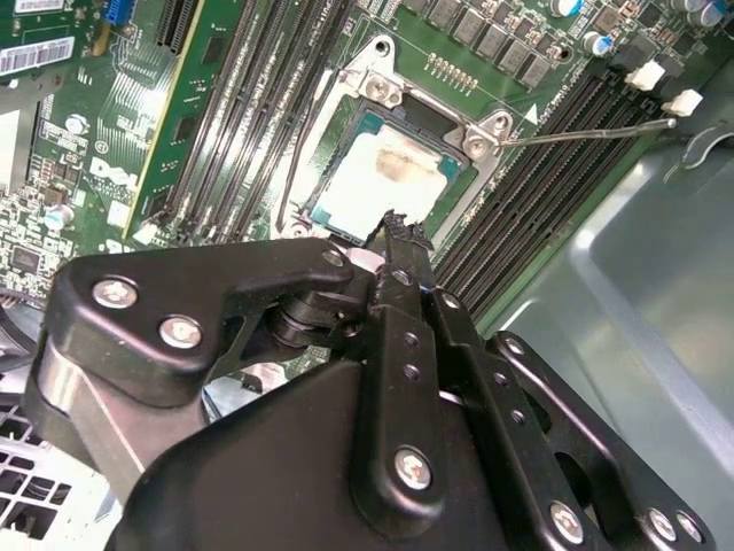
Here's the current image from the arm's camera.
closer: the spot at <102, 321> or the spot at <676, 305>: the spot at <102, 321>
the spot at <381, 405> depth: 7.1 cm
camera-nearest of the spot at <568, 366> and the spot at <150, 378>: the spot at <150, 378>
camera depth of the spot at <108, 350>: 6.4 cm
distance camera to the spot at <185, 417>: 6.8 cm
